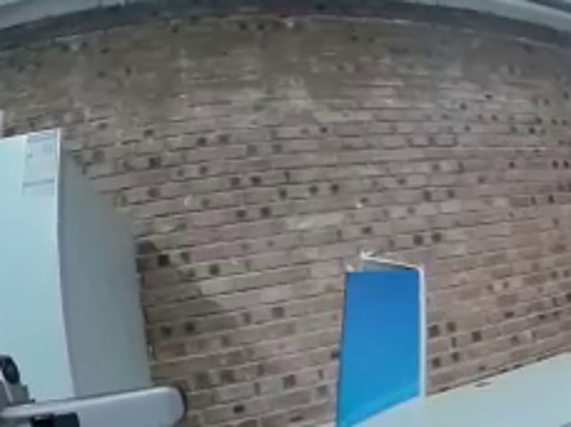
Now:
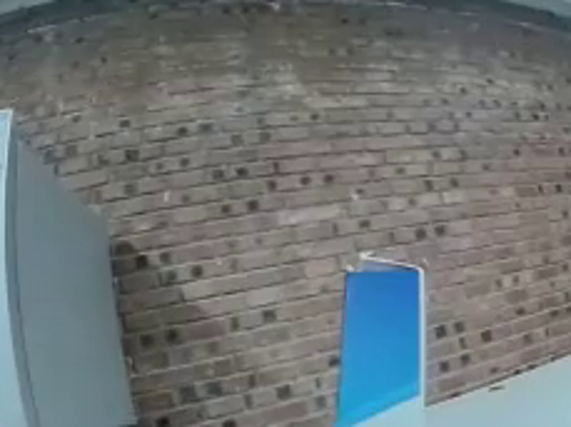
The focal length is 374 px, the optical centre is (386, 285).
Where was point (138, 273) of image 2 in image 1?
[160, 270]
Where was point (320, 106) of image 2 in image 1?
[329, 120]
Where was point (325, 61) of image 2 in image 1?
[334, 76]
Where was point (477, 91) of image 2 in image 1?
[476, 106]
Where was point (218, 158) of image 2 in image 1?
[234, 167]
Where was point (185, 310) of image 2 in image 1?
[202, 305]
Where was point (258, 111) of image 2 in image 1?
[271, 123]
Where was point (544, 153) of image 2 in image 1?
[539, 166]
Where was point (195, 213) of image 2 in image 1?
[213, 217]
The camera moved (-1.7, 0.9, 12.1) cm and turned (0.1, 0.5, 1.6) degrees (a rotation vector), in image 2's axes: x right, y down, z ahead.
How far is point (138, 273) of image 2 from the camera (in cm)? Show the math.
In image 1: (160, 270)
Lens distortion: too large to triangulate
Depth ~ 100.7 cm
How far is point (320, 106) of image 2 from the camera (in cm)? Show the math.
In image 1: (329, 120)
Lens distortion: too large to triangulate
Depth ~ 128.1 cm
